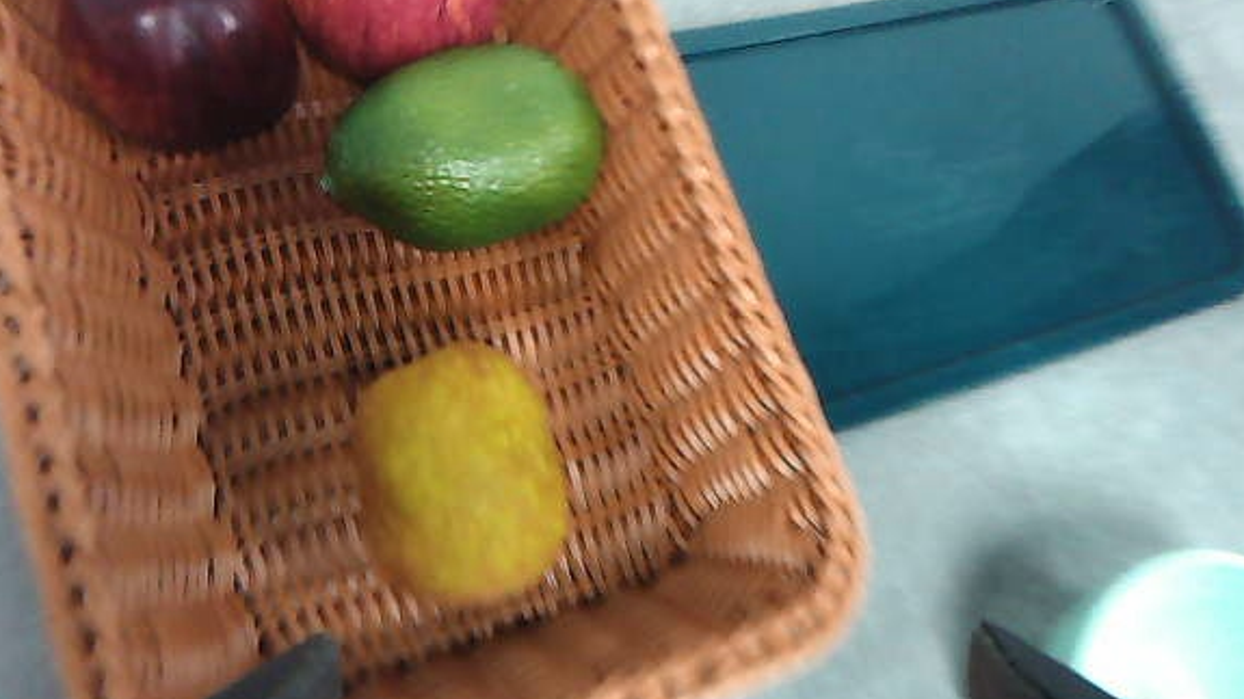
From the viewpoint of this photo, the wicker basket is twelve inches away.
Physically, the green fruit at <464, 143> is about three inches in length.
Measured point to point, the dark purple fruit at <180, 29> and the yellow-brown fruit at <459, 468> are five inches apart.
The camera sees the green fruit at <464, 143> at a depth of eleven inches.
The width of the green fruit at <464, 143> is two inches.
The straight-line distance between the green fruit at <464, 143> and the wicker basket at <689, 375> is four inches.
